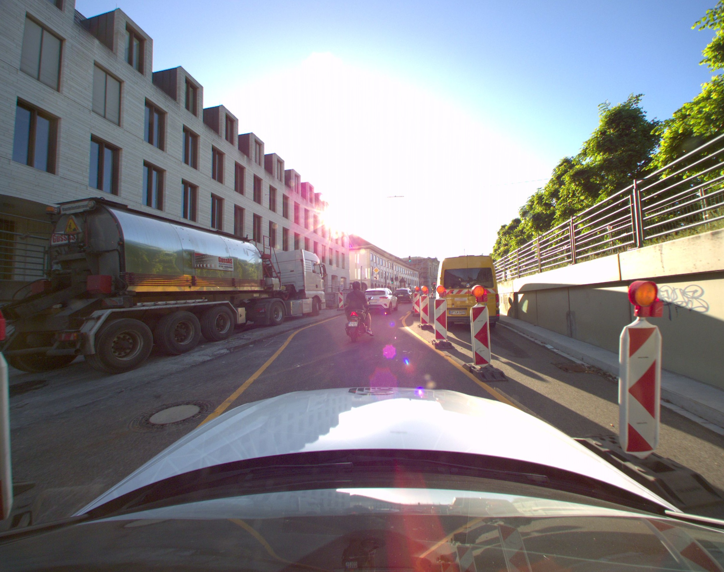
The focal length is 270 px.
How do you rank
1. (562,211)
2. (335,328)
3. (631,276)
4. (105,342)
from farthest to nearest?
1. (562,211)
2. (335,328)
3. (105,342)
4. (631,276)

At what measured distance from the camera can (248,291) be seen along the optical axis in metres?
10.4

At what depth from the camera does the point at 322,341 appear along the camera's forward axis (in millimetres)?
7597

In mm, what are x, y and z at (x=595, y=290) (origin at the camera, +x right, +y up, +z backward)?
(4852, -131, -5749)

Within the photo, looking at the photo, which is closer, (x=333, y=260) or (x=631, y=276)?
(x=631, y=276)

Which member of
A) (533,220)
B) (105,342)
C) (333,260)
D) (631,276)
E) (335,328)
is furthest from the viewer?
(333,260)

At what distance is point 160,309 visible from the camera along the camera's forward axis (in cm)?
672

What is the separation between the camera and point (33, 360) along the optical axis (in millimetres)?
1717

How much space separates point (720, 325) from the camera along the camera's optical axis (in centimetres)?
336

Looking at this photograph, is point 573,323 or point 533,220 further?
point 533,220

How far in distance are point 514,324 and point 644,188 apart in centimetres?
560

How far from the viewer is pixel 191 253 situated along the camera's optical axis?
7.26 metres

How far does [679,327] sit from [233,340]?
9.26 meters

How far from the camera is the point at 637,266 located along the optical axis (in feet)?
14.7

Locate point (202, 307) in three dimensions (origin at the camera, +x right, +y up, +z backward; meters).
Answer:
(-4.85, -0.68, -7.98)

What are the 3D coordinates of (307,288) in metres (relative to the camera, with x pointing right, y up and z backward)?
(-2.99, -0.18, -13.67)

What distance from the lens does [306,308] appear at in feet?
43.5

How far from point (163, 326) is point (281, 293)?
5.89 m

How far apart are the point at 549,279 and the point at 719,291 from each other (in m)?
4.35

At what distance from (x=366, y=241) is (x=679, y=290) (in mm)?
70482

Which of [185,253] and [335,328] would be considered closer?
[185,253]

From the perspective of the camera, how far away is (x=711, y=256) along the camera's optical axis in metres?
3.33

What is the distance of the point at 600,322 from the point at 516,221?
3502 centimetres
